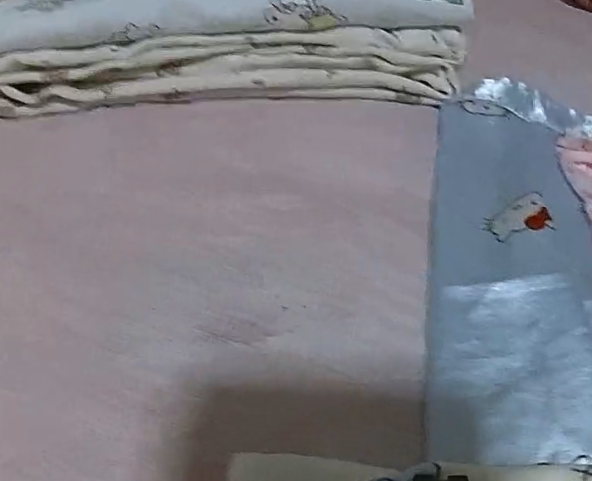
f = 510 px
1. Compare the depth of the spot at pixel x=358, y=118 and the pink bed at x=56, y=318. Which is farther?
The spot at pixel x=358, y=118.
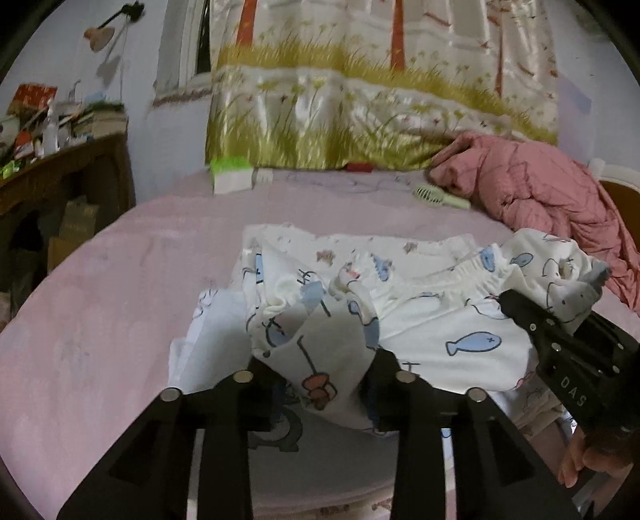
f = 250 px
2. Compare the depth of the spot at pixel x=407, y=345 and the spot at pixel x=395, y=83. Which is farther?
The spot at pixel x=395, y=83.
